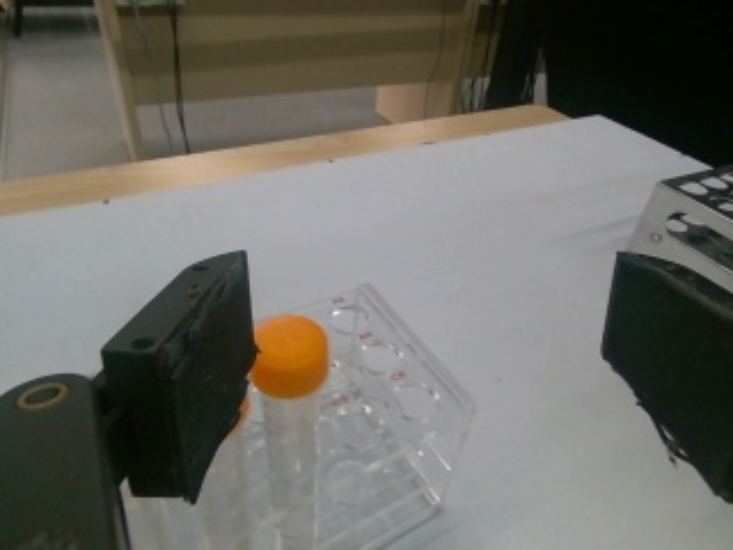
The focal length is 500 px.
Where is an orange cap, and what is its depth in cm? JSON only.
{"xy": [287, 374], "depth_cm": 12.5}
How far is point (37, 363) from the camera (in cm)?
26.5
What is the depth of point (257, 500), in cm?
15.3
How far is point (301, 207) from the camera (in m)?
0.411
